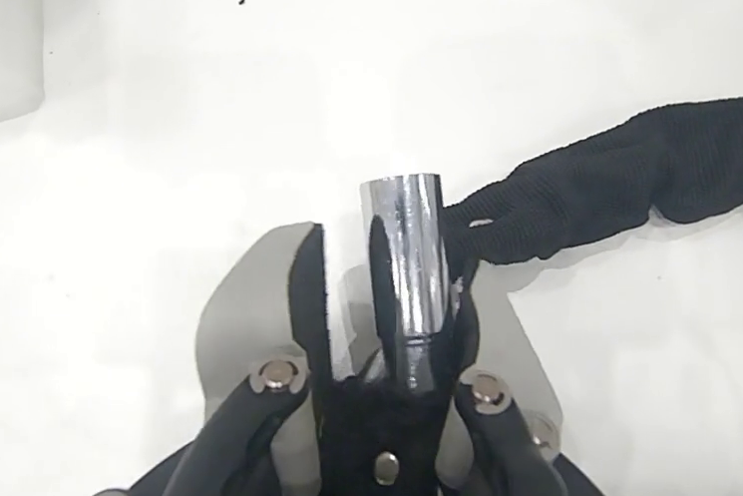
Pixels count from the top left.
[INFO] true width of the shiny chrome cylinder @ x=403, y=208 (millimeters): 18
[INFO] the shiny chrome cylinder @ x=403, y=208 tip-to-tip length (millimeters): 48
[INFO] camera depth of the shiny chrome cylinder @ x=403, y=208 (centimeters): 11
